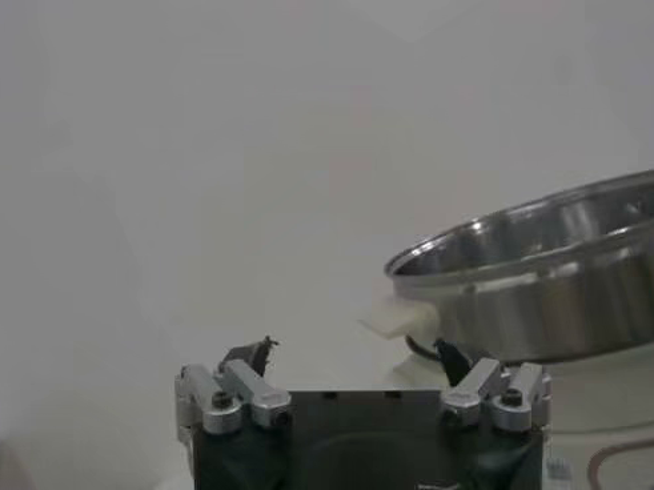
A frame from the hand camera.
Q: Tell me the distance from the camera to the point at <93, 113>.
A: 23.1 in, roughly.
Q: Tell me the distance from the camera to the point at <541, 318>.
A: 11.2 in, roughly.
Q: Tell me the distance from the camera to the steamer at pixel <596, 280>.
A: 10.7 in, roughly.
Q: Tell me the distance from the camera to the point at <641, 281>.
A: 10.6 in, roughly.
